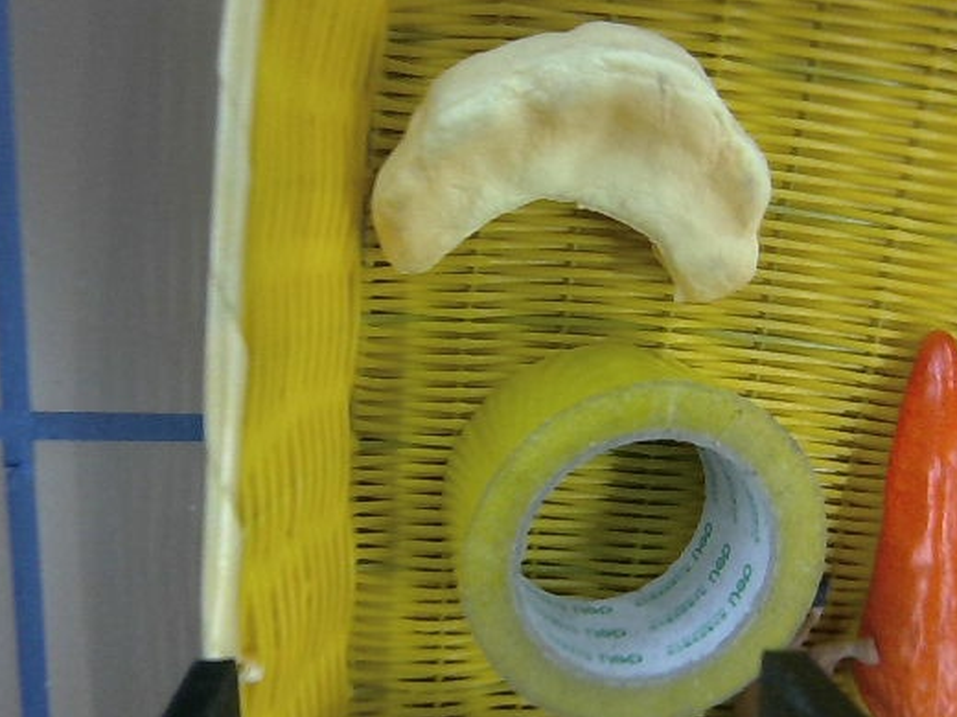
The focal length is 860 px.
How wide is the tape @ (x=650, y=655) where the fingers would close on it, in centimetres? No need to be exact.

That'd be about 12 centimetres.

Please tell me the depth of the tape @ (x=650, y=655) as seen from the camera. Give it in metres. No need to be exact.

0.27 metres, roughly.

